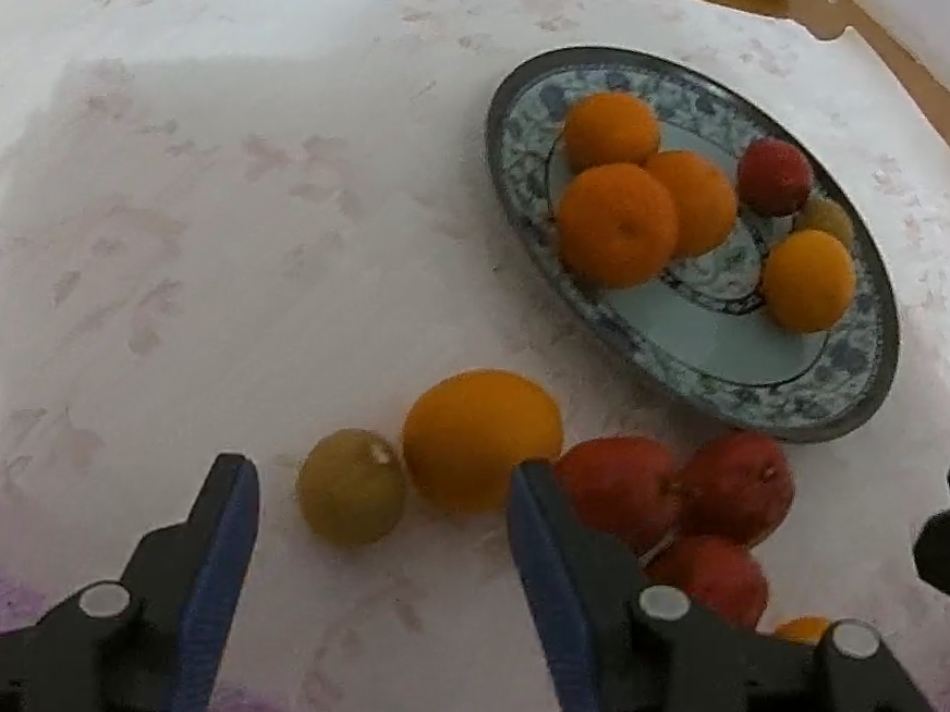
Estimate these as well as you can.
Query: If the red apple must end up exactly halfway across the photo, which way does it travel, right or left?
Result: Left
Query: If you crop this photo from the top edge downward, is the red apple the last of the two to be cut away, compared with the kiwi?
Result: No
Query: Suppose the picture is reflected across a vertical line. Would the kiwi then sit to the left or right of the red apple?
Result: Right
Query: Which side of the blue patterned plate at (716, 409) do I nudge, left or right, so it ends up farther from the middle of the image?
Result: Left
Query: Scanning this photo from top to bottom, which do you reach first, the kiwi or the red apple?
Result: The red apple
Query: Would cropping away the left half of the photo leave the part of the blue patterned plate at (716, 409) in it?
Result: Yes
